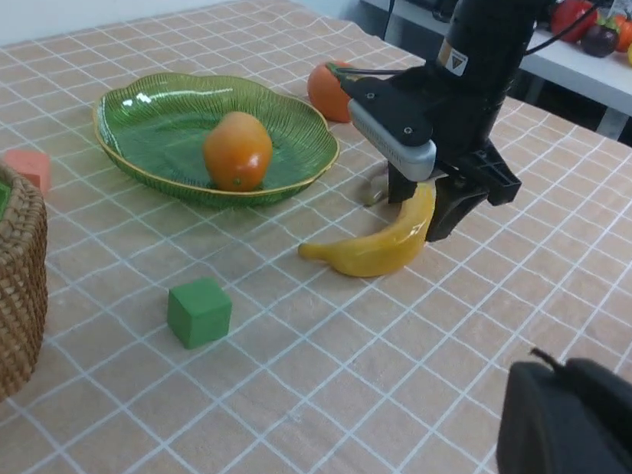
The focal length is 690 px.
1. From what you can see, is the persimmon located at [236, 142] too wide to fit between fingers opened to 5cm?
yes
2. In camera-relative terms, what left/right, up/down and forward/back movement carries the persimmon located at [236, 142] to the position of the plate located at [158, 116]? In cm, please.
9.6 to the left; 4.6 up; 12.1 forward
